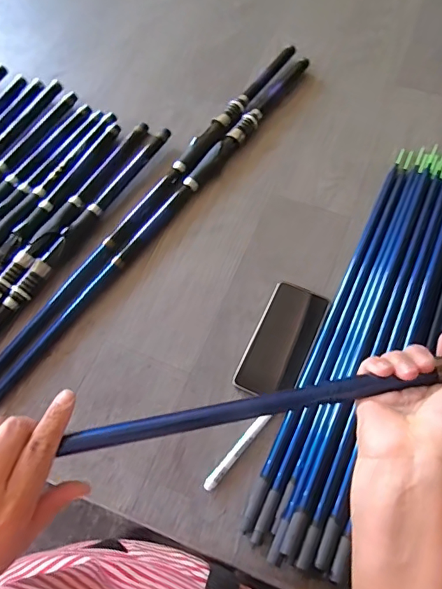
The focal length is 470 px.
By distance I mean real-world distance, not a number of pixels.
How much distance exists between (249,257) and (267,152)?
0.196 metres

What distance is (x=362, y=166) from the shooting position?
742 mm

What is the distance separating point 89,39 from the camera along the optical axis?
890mm

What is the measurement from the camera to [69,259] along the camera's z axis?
2.134 ft

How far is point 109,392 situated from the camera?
588 mm

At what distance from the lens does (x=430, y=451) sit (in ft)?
0.842

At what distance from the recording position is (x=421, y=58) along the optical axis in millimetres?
839

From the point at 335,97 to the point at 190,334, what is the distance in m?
0.499

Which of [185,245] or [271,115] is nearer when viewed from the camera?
[185,245]

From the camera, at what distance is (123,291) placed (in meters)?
0.644

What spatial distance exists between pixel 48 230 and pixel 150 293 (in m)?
0.177

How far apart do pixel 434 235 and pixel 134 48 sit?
64.8 cm

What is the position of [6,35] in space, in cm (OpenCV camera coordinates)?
(-40.7, -49.0, 88.5)

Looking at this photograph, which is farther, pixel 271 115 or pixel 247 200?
pixel 271 115

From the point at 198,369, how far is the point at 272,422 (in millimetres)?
115

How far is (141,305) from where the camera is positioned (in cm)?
63.7

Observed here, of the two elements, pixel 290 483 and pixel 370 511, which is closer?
pixel 370 511

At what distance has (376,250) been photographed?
0.654 m

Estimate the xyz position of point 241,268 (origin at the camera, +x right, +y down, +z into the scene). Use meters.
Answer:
(0.028, -0.036, 0.659)

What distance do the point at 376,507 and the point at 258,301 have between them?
0.386 m

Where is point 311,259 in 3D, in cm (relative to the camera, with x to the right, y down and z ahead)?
(12.8, -5.0, 66.2)

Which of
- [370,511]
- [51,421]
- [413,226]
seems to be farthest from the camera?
[413,226]

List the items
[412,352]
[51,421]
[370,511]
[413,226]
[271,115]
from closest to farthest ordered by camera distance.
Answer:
[370,511] < [51,421] < [412,352] < [413,226] < [271,115]
